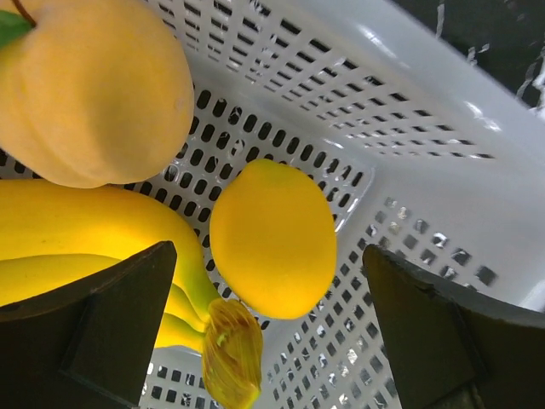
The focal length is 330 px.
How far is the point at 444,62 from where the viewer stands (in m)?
0.099

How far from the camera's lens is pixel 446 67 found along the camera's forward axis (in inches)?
3.91

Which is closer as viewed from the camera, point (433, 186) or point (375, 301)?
point (375, 301)

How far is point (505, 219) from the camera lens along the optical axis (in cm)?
13.4

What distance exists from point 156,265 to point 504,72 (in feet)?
0.746

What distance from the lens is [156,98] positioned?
4.87 inches

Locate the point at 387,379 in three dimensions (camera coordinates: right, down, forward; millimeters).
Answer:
(56, 85, 163)

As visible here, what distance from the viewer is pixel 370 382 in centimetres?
17.0

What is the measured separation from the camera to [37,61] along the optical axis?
0.104m

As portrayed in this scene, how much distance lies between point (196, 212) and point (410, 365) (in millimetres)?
146

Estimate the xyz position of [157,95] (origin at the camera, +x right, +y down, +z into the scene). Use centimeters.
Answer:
(-4.4, -4.2, 12.4)

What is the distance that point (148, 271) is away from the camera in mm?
116

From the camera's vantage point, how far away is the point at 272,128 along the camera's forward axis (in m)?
0.193

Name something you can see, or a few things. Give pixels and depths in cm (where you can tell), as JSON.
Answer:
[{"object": "yellow-pink fruit", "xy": [94, 85], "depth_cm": 11.0}, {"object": "round yellow fruit", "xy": [272, 238]}, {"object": "bananas", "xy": [85, 229], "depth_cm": 16.1}]

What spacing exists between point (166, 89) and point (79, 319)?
8.6 cm

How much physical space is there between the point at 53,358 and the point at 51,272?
0.117m

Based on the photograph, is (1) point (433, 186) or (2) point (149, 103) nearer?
(2) point (149, 103)

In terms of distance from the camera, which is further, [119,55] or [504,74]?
[504,74]
